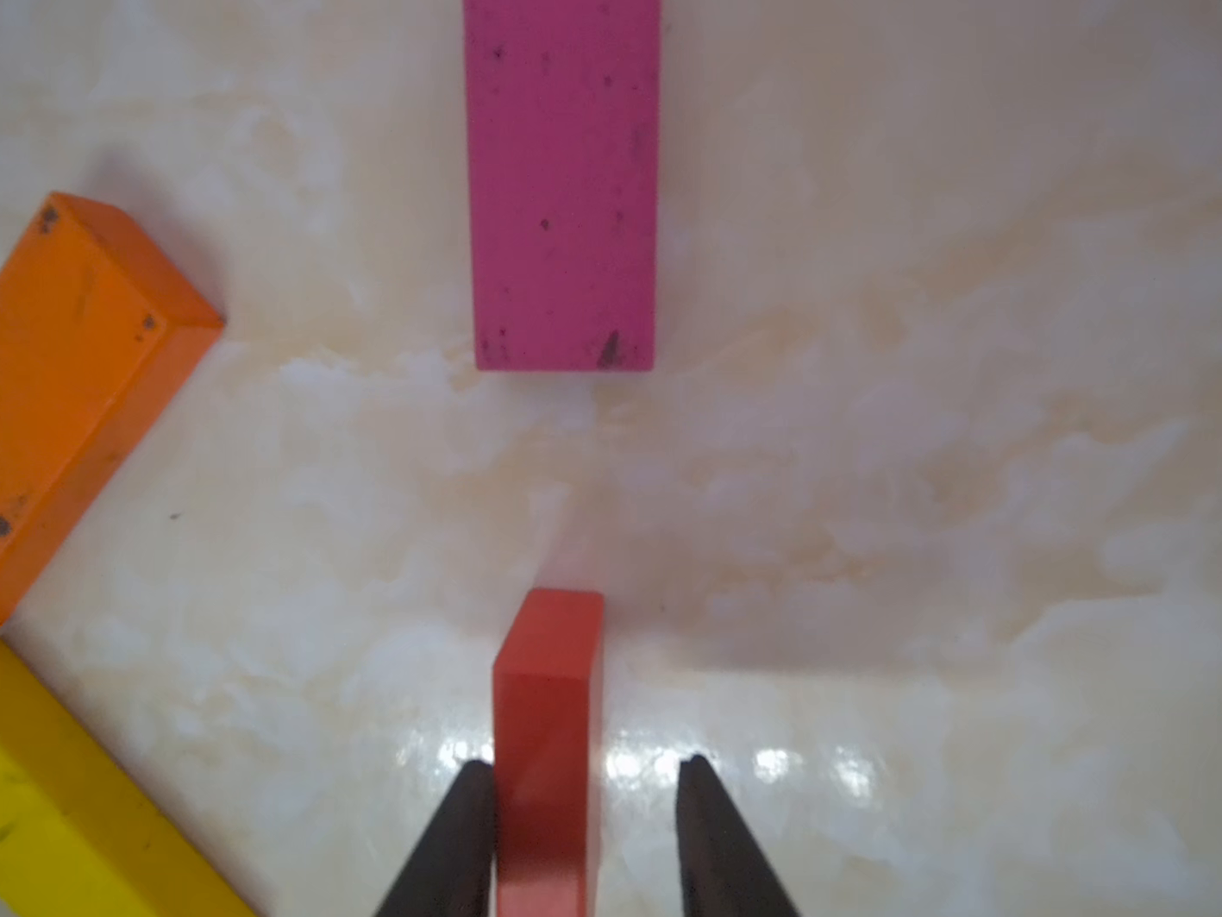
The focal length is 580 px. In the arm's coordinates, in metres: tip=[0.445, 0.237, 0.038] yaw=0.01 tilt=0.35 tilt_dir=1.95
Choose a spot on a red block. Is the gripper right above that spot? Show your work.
Red block: pixel (548, 704)
Spot straight below the gripper: (578, 793)
Gap right in the picture ≈ -0.004 m
Gap up in the picture ≈ 0.018 m
Picture right, in the arm's axes = (cos(yaw), sin(yaw)) = (cos(0.01), sin(0.01)) = (1.000, 0.010)
Picture up, in the arm's axes = (-sin(yaw), cos(yaw)) = (-0.010, 1.000)
Move = gap right * picture right + gap up * picture up = -0.004 * (1.000, 0.010) + 0.018 * (-0.010, 1.000) = (-0.004, 0.018) m
New position = tip + move = (0.445, 0.237) + (-0.004, 0.018) = (0.441, 0.255) m
Distance to move = sqrt((-0.004)^2 + 0.018^2) = 0.018 m
Lined up (within 0.02 m)? 0.018 < 0.02, so yes
